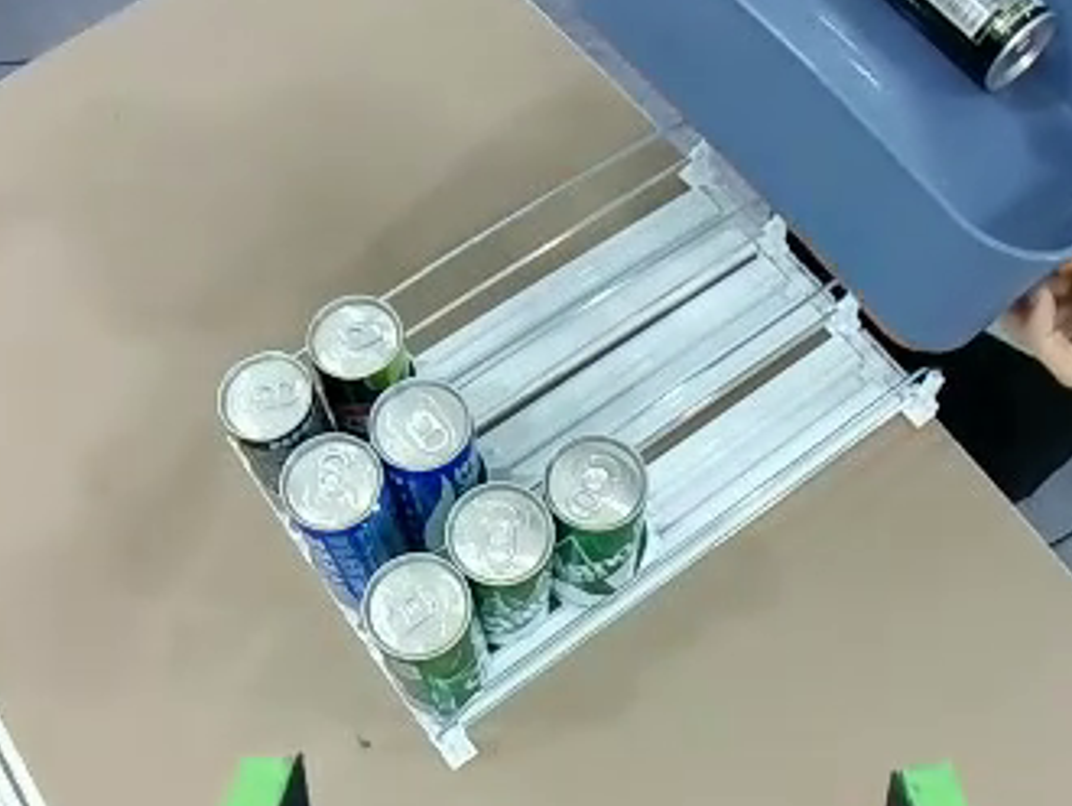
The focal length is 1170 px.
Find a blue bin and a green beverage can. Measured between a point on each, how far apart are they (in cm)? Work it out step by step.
Blue bin: at (872, 151), depth ≈ 42.9 cm
Green beverage can: at (417, 609), depth ≈ 54.1 cm
Offset in the image plane ≈ 26.5 cm
Depth offset = 54.1 - 42.9 = 11.2 cm
Straight-line distance = sqrt(offset in the image plane^2 + depth offset^2) = sqrt(26.5^2 + 11.2^2) = 28.8 cm
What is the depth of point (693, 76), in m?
0.504
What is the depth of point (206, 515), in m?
0.708
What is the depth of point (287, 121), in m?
0.829
